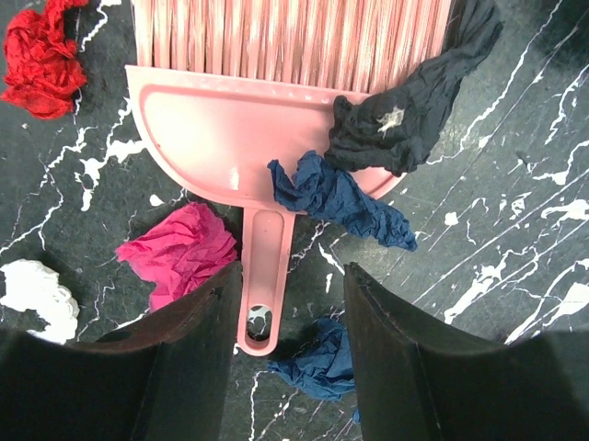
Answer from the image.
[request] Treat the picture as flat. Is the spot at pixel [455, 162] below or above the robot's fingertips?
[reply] above
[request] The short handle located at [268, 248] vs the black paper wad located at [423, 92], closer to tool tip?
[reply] the short handle
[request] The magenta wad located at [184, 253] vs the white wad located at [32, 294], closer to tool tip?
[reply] the magenta wad
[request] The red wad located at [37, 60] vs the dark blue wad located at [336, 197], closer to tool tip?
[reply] the dark blue wad
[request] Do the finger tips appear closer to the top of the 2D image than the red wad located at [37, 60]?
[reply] no
